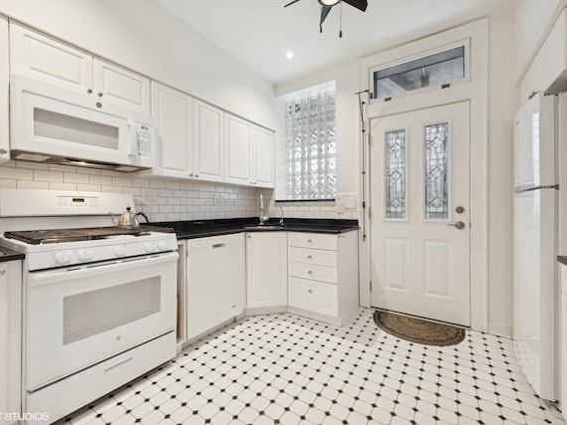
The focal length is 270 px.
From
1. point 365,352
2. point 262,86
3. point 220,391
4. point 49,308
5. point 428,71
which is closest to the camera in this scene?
point 49,308

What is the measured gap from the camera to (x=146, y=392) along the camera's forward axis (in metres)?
1.65

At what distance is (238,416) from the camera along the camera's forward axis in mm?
1454

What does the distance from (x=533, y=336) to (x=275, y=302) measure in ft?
6.61

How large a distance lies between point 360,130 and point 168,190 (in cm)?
216

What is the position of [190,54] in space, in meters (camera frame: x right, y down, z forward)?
(-0.86, -1.47, 2.49)

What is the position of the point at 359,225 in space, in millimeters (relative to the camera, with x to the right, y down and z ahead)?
(855, 146, 3022)

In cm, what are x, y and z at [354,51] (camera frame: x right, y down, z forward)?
(76, -174, 288)

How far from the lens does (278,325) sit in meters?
2.58

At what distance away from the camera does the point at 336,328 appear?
8.28ft

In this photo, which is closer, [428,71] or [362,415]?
[362,415]

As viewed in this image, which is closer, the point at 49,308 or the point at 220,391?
the point at 49,308

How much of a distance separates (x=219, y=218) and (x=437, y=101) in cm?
263

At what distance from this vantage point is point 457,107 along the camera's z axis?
2.51m

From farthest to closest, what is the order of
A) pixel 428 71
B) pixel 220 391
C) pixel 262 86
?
1. pixel 262 86
2. pixel 428 71
3. pixel 220 391

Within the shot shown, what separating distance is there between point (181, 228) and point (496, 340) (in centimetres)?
303

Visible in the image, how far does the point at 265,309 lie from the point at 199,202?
53.9 inches

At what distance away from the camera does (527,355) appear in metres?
1.67

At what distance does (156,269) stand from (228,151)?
60.4 inches

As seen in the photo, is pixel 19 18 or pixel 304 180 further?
pixel 304 180

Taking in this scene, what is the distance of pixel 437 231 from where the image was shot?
2.61 m

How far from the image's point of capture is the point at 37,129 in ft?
5.34

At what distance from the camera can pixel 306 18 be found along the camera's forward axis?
2373mm
